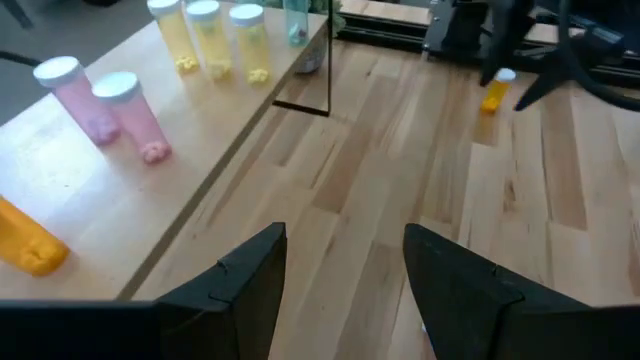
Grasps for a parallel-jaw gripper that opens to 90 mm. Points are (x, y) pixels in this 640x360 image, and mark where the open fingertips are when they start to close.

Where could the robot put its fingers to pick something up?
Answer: [[101, 138], [172, 107]]

